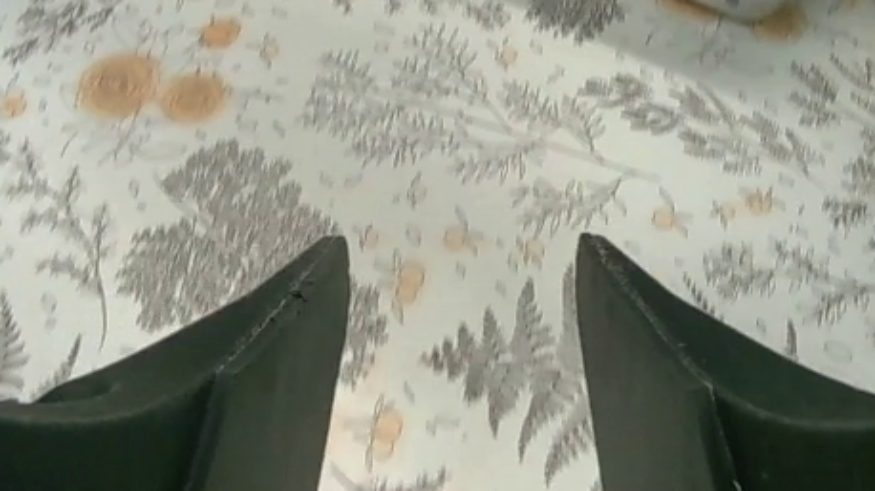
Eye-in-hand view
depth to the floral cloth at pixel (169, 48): 374mm.
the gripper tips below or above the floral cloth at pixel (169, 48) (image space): Below.
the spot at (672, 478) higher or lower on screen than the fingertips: Lower.
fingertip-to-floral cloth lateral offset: Left 149mm.
